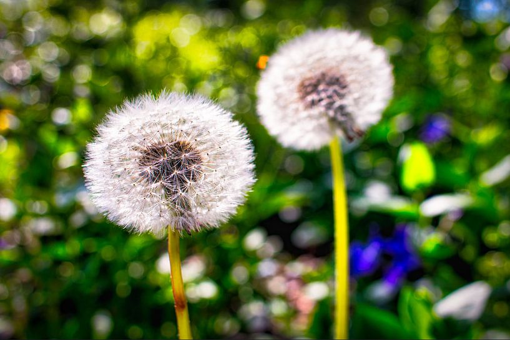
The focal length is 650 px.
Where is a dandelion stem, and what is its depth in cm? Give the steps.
Location: (341, 243)
Opposite edges: (337, 136), (343, 337)
Apparent size = sqrt((343 - 337)**2 + (337 - 136)**2) = 201 px
Real size ~ 6.1 cm
Depth = focal length * real size / apparent size = 650 * 6.1 / 201 = 19.7 cm
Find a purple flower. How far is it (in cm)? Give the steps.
Location: (389, 248)
Opposite edges: (349, 261), (416, 253)
Apparent size = sqrt((416 - 349)**2 + (261 - 253)**2) = 67 px
Real size ~ 3.2 cm
Depth = focal length * real size / apparent size = 650 * 3.2 / 67 = 31.0 cm
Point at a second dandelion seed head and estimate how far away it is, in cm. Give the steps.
Location: (324, 88)
Opposite edges: (261, 117), (387, 60)
Apparent size = sqrt((387 - 261)**2 + (117 - 60)**2) = 138 px
Real size ~ 4.7 cm
Depth = focal length * real size / apparent size = 650 * 4.7 / 138 = 22.1 cm
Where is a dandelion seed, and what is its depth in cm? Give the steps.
Location: (169, 164)
Opposite edges: (84, 169), (253, 159)
Apparent size = sqrt((253 - 84)**2 + (169 - 159)**2) = 169 px
Real size ~ 4.4 cm
Depth = focal length * real size / apparent size = 650 * 4.4 / 169 = 16.9 cm
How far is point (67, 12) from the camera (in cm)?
42.5
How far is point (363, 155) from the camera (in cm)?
40.7
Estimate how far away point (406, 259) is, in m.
0.304
